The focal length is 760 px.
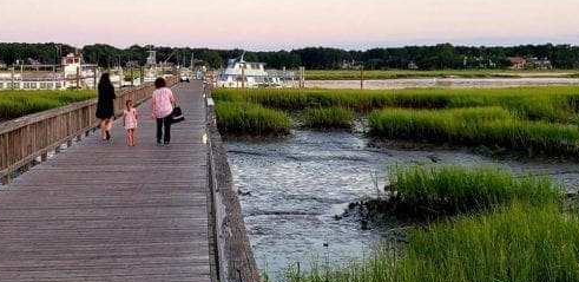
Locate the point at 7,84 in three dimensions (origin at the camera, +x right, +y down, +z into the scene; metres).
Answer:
(-26.72, -5.33, 69.60)

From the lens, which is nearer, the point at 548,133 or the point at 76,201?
the point at 76,201

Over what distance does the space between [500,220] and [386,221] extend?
365 cm

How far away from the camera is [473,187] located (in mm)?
13904

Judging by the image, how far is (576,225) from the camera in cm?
947

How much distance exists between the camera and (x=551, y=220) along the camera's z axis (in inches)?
387

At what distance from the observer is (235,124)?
3074cm

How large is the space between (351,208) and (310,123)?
1845 centimetres

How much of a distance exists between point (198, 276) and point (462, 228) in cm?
457

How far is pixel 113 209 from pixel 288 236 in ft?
12.5

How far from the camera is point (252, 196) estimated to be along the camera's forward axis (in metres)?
16.2

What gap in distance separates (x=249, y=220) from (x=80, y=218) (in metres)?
5.33

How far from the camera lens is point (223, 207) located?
17.4 ft

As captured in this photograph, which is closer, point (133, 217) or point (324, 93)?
point (133, 217)

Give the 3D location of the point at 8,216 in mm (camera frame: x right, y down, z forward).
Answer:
(-3274, 884, 8640)

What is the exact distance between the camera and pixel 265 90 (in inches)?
1826

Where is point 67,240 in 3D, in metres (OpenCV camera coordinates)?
(-2.23, 0.99, 7.49)

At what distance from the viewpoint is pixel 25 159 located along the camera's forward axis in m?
12.8

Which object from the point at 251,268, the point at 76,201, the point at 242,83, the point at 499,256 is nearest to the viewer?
the point at 251,268

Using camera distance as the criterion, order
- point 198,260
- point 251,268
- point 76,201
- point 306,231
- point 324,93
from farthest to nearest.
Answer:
1. point 324,93
2. point 306,231
3. point 76,201
4. point 198,260
5. point 251,268

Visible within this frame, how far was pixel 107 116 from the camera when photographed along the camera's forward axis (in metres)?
16.5

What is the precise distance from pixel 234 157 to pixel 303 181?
5192mm
